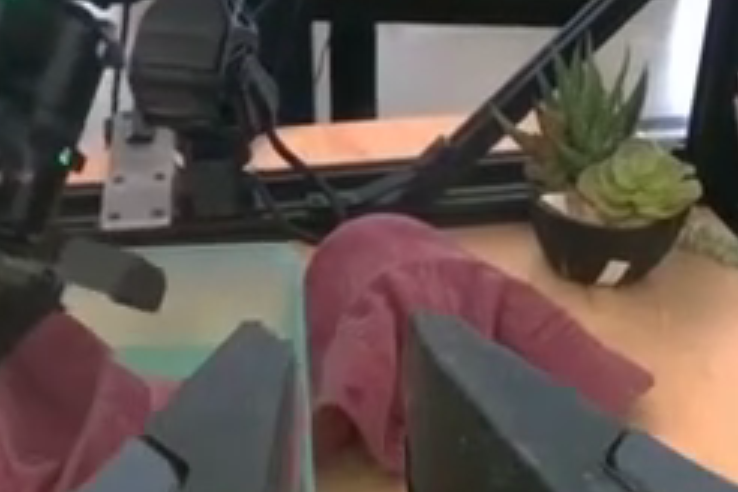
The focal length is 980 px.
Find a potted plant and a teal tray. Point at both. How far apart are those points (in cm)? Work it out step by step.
Potted plant: at (616, 193), depth ≈ 60.7 cm
Teal tray: at (229, 280), depth ≈ 65.7 cm
Gap across the image ≈ 25.0 cm
Depth gap = 65.7 − 60.7 = 5.0 cm
Distance = √(gap across the image² + depth gap²) = √(25.0² + 5.0²) = 25.5 cm
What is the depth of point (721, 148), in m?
0.680
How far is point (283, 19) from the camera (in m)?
1.047
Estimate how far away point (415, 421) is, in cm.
9.6
